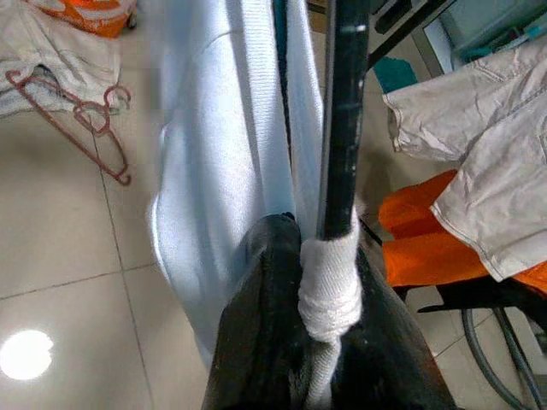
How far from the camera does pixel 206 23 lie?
10.3cm

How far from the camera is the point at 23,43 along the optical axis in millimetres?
813

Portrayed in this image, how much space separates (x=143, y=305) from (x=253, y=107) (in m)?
0.79

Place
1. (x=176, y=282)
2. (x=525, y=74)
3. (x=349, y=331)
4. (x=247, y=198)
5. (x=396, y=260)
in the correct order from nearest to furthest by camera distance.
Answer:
(x=349, y=331)
(x=247, y=198)
(x=176, y=282)
(x=525, y=74)
(x=396, y=260)

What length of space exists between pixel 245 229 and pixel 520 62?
835 millimetres

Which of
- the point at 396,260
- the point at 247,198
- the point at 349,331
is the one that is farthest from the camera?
the point at 396,260

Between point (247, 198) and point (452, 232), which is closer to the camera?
point (247, 198)

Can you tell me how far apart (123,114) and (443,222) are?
2.708 feet

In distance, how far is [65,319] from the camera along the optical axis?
708 mm

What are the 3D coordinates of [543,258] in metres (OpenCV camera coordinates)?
(0.475, 0.100, 0.603)

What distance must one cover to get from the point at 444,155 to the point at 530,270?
28.9 centimetres

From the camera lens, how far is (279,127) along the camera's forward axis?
95 mm

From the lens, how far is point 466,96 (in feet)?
2.49

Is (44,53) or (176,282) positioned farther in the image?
(44,53)

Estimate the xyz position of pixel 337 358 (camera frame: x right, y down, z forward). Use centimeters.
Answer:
(1.1, 2.6, 5.7)

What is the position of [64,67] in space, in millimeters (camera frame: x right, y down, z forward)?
(-510, -329, 836)

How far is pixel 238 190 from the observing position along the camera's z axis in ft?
0.33

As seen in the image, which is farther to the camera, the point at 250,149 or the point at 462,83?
the point at 462,83

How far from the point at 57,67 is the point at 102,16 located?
16.9cm

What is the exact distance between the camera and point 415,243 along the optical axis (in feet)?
2.98

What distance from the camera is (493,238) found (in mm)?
666

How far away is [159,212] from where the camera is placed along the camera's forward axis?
0.424 ft

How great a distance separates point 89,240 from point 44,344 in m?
0.22
